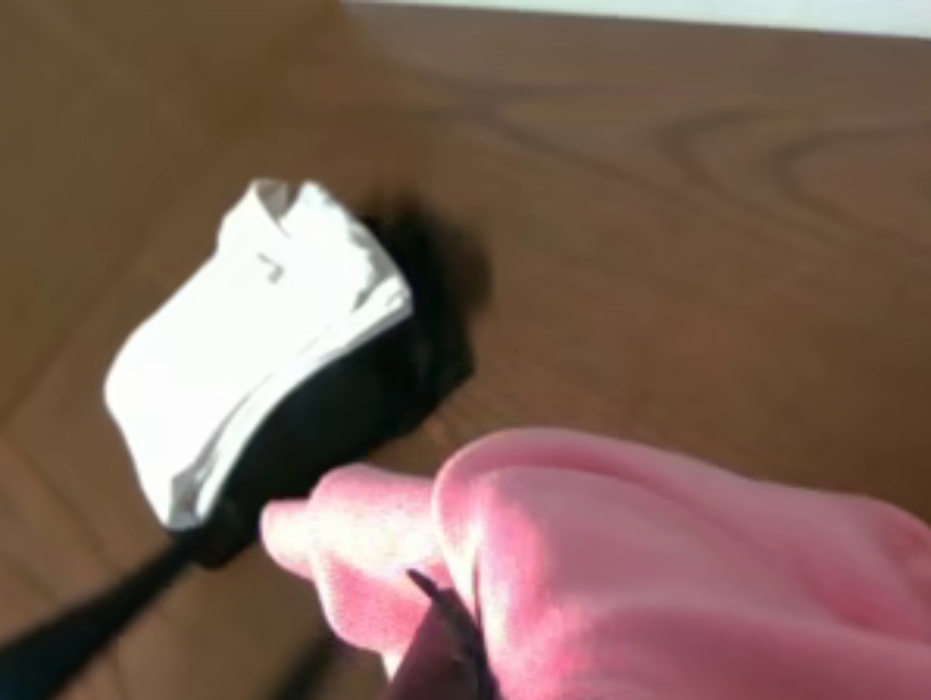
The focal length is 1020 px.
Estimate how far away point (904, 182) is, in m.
0.553
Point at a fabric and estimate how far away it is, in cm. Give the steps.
Position in the image: (301, 289)
Endpoints: (128, 446), (357, 224)
Size in pixels = √((357 − 128)² + (446 − 224)²) = 319 px
True size ≈ 21.9 cm
Distance from the camera = focal length × true size / size in pixels = 1020 × 21.9 / 319 = 70.0 cm
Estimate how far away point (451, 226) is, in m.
0.745
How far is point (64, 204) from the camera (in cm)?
93.6
